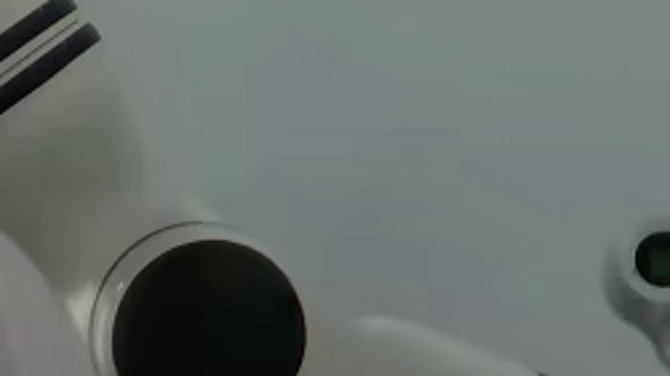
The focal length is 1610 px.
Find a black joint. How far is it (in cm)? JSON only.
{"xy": [206, 342], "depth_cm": 48.3}
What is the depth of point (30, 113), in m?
0.47
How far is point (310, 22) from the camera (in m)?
0.84
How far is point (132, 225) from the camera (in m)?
0.49
